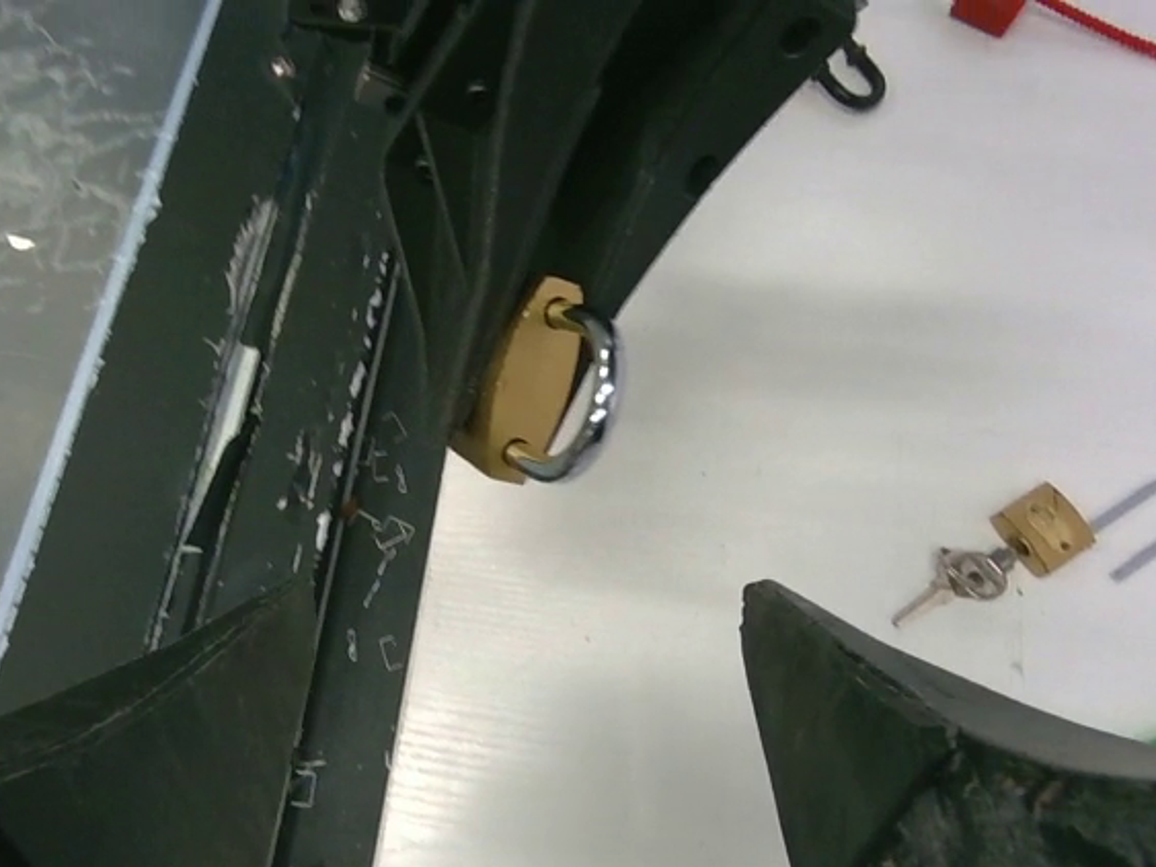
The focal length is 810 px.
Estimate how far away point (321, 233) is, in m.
0.382
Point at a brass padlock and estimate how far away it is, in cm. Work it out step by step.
Location: (1042, 524)
Endpoints: (1023, 498), (1065, 561)
Apparent size = √((1065 - 1023)² + (561 - 498)²) = 76 px
Actual size ≈ 2.9 cm
Distance from the camera = focal length × actual size / apparent size = 810 × 2.9 / 76 = 30.9 cm
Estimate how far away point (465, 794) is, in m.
0.303
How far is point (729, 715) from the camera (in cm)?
30.9
